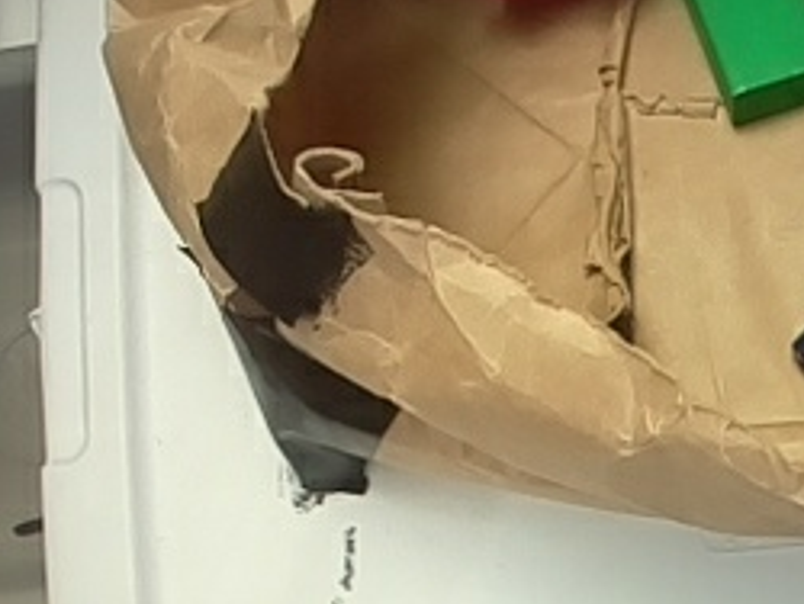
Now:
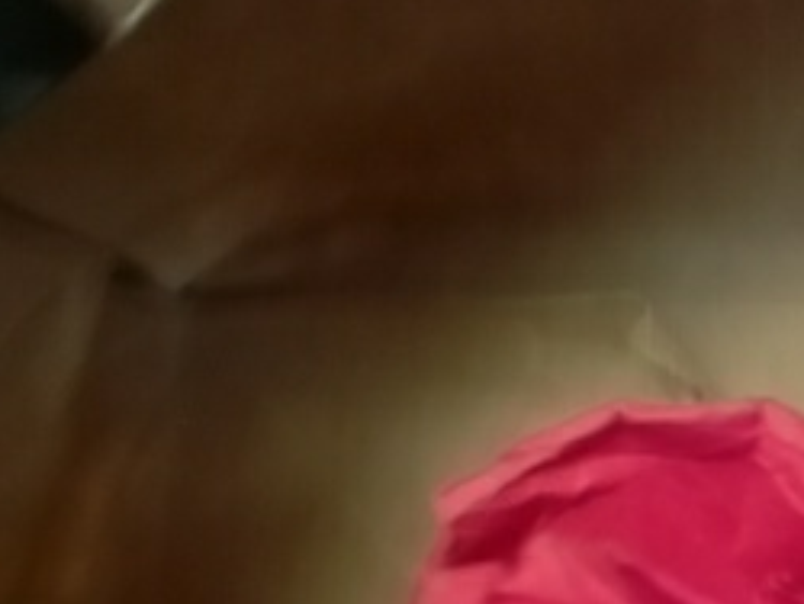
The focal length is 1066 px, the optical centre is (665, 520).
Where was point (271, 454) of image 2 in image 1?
[387, 18]
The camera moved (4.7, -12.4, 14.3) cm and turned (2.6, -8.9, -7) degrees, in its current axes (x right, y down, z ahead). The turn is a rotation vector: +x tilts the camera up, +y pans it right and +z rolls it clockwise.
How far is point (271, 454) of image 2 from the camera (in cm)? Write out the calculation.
Match in image 1: (387, 18)
Lens distortion: too large to triangulate
Depth ≈ 16.7 cm
